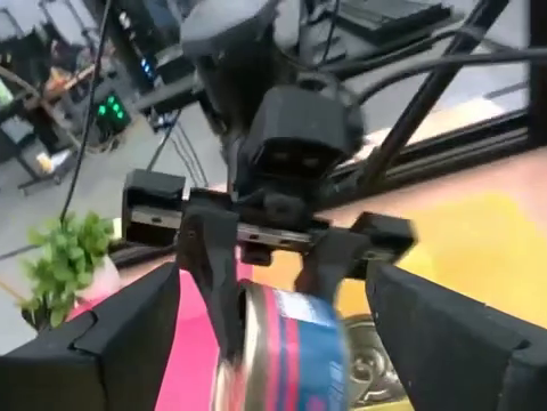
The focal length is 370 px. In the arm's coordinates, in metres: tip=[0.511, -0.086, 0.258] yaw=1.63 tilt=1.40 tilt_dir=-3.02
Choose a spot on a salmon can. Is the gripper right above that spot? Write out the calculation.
Salmon can: at (287, 376)
Where the gripper would land: (331, 397)
Gap right in the image ≈ -0.014 m
Gap up in the image ≈ 0.007 m
Image right, in the arm's axes = (cos(yaw), sin(yaw)) = (cos(1.63), sin(1.63)) = (-0.059, 0.998)
Image up, in the arm's axes = (-sin(yaw), cos(yaw)) = (-0.998, -0.059)
Move = gap right × image right + gap up × image up = -0.014 × (-0.059, 0.998) + 0.007 × (-0.998, -0.059) = (-0.006, -0.014) m
Goal = tip + move = (0.511, -0.086) + (-0.006, -0.014) = (0.505, -0.100) m
Length of the move = √((-0.006)² + (-0.014)²) = 0.015 m
Lined up (within 0.02 m)? 0.015 < 0.02, so yes
